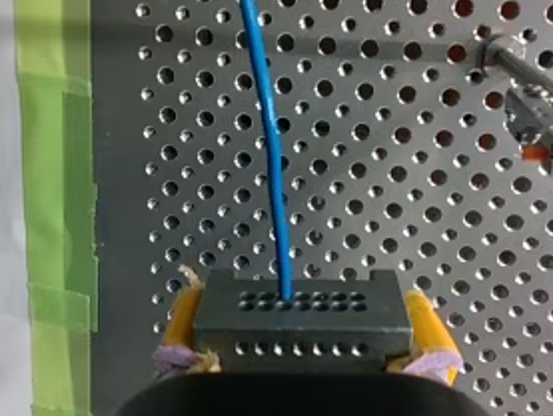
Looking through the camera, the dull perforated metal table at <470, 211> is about 30 cm away.
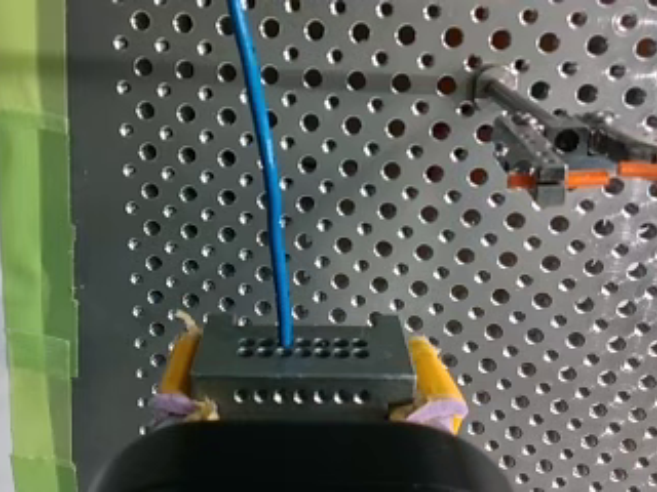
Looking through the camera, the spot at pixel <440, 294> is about 32 cm away.
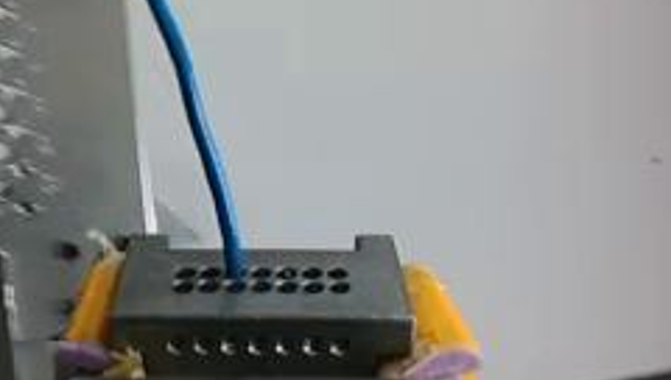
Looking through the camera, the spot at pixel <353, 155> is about 122 cm away.
